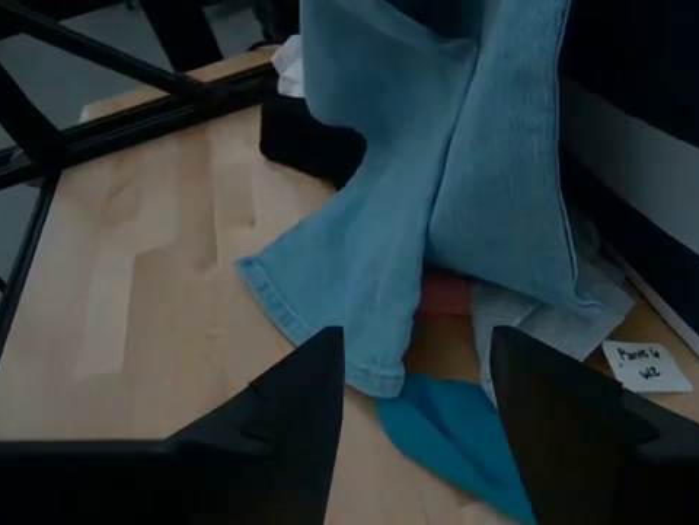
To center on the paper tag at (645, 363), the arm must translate right.
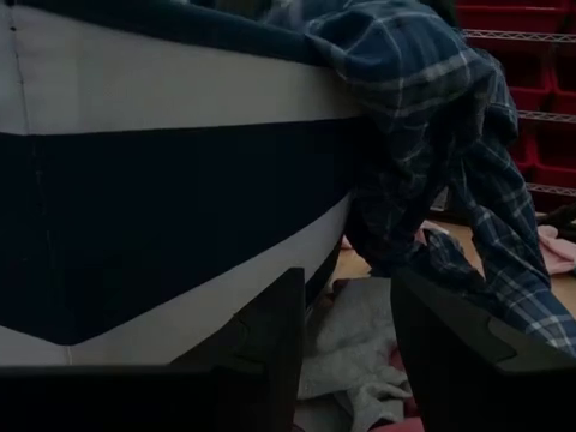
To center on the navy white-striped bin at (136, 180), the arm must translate left.
